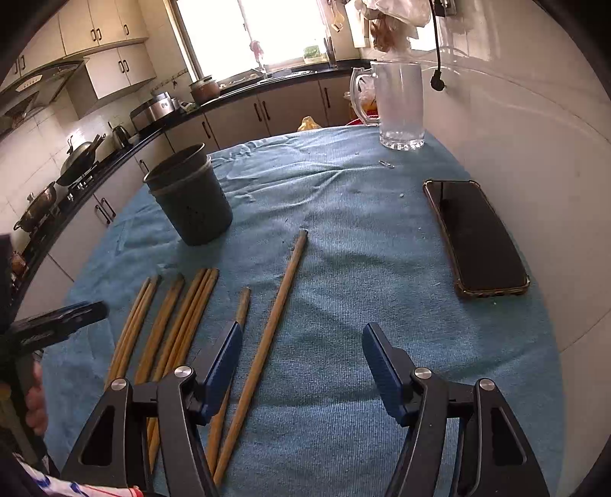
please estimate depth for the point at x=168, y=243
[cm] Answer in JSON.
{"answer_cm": 28.8}
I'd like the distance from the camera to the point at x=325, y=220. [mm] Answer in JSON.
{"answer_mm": 245}
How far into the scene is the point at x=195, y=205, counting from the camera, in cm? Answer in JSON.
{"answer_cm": 23.0}
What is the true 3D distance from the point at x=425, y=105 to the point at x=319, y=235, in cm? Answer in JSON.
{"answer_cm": 65.4}
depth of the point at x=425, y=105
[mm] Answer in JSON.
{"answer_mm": 521}
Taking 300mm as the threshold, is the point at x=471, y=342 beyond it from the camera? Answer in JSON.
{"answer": false}
